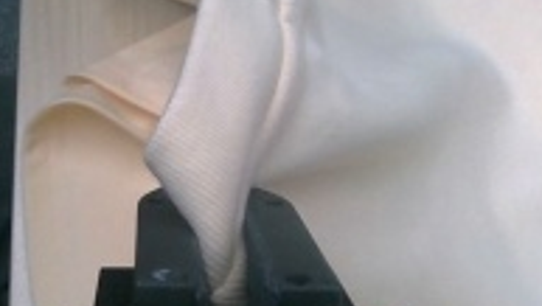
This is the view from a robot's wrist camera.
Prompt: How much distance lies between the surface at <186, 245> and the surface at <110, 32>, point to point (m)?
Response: 0.206

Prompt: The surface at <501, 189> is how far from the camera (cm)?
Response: 25.7

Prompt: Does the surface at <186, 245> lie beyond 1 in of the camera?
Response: yes

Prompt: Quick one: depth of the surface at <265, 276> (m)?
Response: 0.086

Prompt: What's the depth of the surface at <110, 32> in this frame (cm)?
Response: 27.7

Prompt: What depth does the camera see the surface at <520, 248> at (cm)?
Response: 24.6

